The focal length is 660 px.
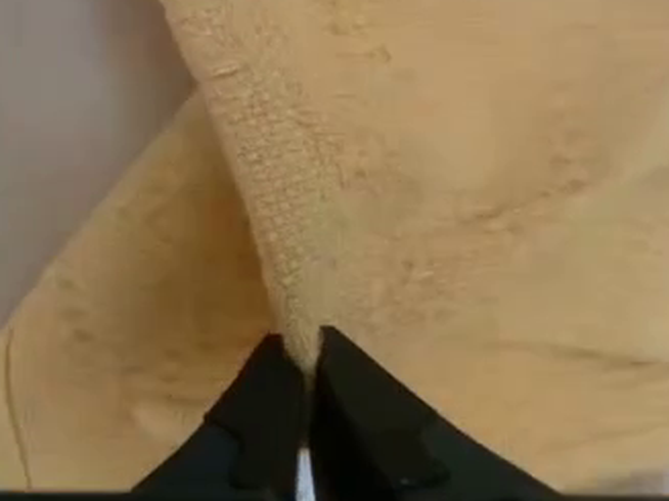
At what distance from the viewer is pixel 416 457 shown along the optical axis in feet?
0.22

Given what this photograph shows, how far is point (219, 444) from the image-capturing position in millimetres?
66

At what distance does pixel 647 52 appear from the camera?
0.540ft

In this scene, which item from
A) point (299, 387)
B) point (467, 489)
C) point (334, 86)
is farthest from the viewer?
point (334, 86)

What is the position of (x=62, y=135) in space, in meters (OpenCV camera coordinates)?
(-0.061, -0.025, 0.140)

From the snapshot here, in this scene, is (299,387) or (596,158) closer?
(299,387)

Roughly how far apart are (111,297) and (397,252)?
0.210ft

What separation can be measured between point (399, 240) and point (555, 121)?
0.05 m

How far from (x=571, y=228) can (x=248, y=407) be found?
0.12 m

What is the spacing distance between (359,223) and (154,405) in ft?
0.20

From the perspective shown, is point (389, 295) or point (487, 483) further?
point (389, 295)

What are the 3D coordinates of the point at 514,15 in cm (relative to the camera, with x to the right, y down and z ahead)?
(4.0, -5.4, 15.8)

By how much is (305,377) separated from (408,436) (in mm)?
20

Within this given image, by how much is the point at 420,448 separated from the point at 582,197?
11.4 cm

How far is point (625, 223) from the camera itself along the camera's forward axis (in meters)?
0.17

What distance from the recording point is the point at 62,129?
140 millimetres

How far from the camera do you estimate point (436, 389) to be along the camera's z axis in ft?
0.53

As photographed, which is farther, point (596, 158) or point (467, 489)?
point (596, 158)

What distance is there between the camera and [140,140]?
0.481ft

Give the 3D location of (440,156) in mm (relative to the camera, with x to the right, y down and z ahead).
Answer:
(23, -21, 152)

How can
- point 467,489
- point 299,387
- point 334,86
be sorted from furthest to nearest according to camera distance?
point 334,86
point 299,387
point 467,489

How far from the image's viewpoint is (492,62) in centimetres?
15.7

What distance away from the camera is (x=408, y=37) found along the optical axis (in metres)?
0.15
